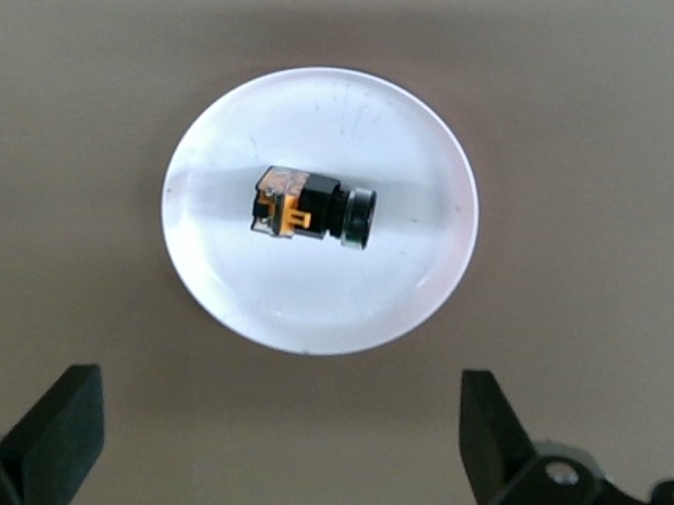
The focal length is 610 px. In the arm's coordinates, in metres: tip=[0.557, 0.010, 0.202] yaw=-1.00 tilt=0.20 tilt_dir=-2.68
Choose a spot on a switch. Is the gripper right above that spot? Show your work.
Switch: pixel (314, 210)
Where the gripper would land: (313, 152)
Error right in the picture ≈ 0.002 m
Error up in the picture ≈ -0.023 m
Picture right, in the arm's axes = (cos(yaw), sin(yaw)) = (cos(-1.00), sin(-1.00)) = (0.540, -0.841)
Picture up, in the arm's axes = (-sin(yaw), cos(yaw)) = (0.841, 0.540)
Move = error right × picture right + error up × picture up = 0.002 × (0.540, -0.841) + (-0.023) × (0.841, 0.540) = (-0.018, -0.014) m
New position = tip + move = (0.557, 0.010) + (-0.018, -0.014) = (0.539, -0.004) m
Distance to move = √((-0.018)² + (-0.014)²) = 0.023 m
Lined up (within 0.02 m)? 0.023 ≥ 0.02, so no
